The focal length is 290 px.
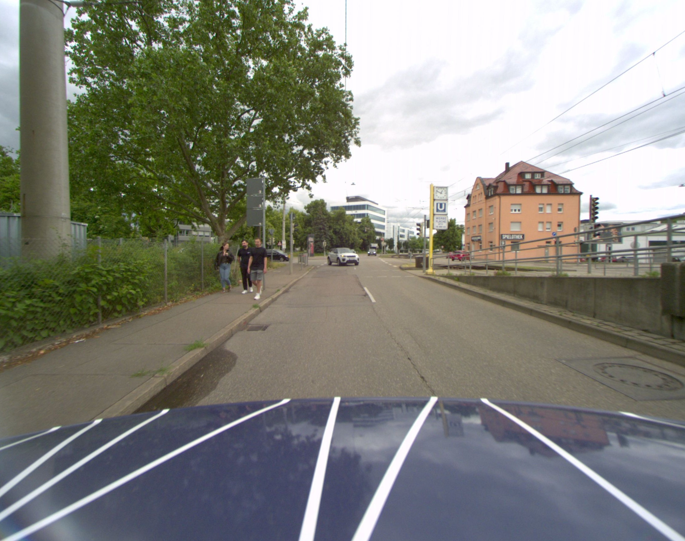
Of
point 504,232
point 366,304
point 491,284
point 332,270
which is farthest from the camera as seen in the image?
point 504,232

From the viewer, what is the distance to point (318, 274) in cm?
1832

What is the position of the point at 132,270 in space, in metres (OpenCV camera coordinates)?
(-4.34, 0.00, 5.86)

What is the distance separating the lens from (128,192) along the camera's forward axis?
55.7ft

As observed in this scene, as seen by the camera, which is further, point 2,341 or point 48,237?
point 48,237

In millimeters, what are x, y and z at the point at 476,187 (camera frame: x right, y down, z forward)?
(27825, -17341, 59055)

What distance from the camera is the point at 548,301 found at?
650 cm

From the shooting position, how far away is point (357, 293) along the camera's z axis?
32.8 ft

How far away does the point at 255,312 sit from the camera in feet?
23.7

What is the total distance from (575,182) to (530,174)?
6.81 meters

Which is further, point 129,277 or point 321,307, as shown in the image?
point 321,307

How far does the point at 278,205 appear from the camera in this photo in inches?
1116

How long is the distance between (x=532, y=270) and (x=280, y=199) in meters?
22.5

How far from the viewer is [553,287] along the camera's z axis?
6.30 metres

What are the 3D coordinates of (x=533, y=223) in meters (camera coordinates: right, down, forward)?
(33.53, -8.32, 50.30)

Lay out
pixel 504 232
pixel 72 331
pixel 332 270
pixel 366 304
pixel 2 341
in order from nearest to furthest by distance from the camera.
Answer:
pixel 2 341, pixel 72 331, pixel 366 304, pixel 332 270, pixel 504 232

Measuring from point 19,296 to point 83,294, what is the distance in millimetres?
806

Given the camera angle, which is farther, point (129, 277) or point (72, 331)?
point (129, 277)

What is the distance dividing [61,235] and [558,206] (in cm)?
6265

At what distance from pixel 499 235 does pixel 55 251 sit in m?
56.8

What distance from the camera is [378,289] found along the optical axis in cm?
1081

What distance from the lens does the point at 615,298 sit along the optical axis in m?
4.89

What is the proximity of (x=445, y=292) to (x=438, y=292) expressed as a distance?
0.26m
